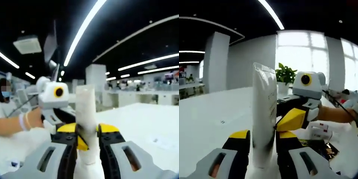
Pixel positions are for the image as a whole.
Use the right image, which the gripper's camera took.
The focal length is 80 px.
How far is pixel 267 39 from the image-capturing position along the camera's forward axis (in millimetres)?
2536

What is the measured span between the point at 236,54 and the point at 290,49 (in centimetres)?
235.1

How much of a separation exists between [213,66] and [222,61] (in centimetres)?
41.2

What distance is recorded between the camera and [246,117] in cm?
33.0

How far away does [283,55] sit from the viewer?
8.106ft

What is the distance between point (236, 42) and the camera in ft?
10.280

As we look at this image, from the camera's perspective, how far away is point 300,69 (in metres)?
2.313

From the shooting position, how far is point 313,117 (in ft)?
0.396

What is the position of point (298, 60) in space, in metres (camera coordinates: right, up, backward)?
(0.983, 0.925, -2.288)

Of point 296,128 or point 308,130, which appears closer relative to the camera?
point 296,128

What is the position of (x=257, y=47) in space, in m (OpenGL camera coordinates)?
(-0.405, 1.616, -2.745)

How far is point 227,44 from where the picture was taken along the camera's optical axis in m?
2.381

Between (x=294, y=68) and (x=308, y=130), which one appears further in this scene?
(x=294, y=68)

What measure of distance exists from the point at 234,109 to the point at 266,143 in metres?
0.366

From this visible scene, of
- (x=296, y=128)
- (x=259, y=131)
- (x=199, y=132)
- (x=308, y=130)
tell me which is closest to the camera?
(x=259, y=131)

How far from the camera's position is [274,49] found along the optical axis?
8.174 ft

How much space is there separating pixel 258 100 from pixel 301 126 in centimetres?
8.3
